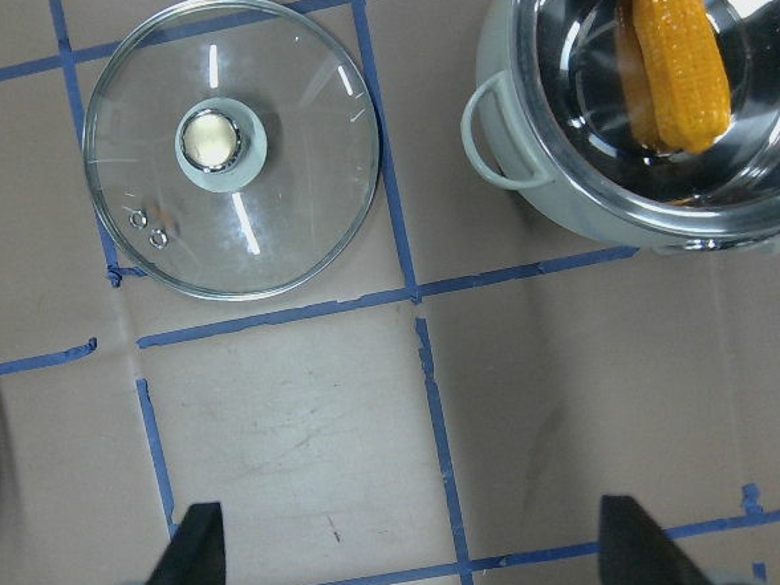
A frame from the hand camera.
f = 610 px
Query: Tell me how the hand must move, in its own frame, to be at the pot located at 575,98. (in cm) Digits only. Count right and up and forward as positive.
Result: [14.1, 16.6, 29.4]
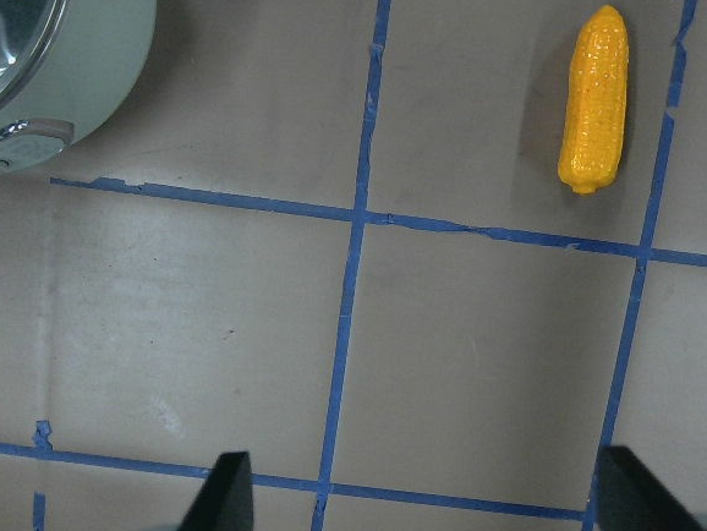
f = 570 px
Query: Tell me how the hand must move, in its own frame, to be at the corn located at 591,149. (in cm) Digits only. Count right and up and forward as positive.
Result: [14.4, 11.3, 26.8]
